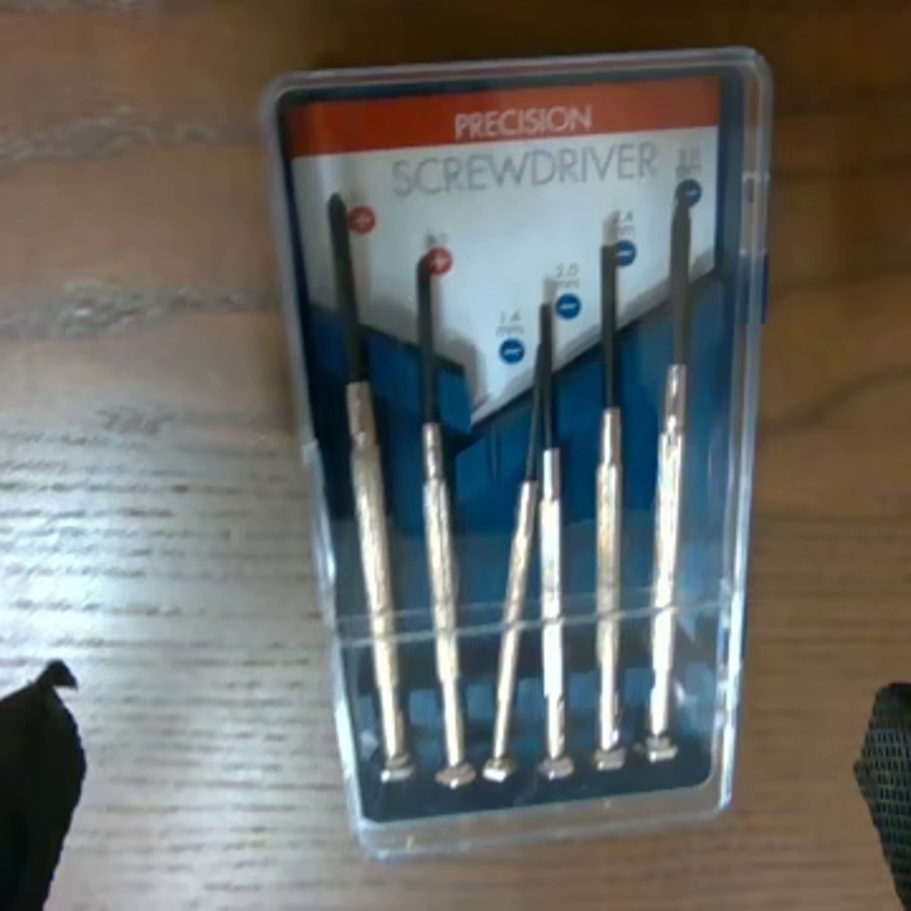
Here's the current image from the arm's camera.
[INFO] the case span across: 7.4cm
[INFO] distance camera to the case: 12.0cm
